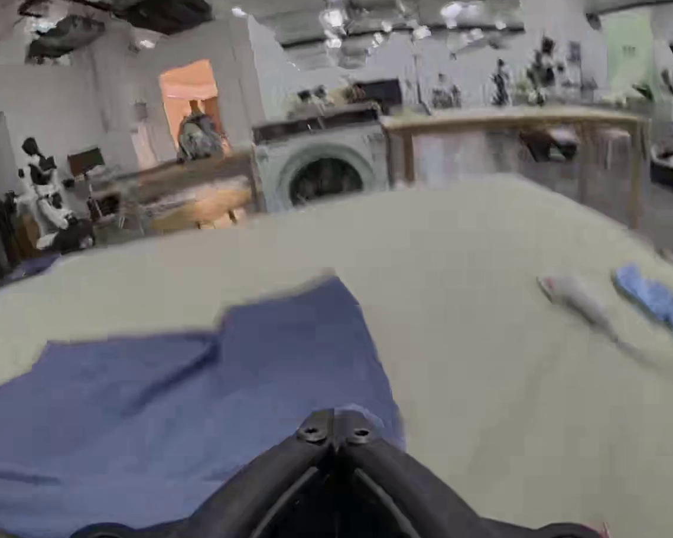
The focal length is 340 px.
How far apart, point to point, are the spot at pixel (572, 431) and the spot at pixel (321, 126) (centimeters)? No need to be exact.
142

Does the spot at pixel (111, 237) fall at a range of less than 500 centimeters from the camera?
yes

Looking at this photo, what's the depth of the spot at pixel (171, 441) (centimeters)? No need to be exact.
30

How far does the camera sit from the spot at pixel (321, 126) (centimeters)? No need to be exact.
139

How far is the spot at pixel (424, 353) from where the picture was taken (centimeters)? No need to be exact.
39

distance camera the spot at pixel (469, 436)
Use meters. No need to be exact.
0.27

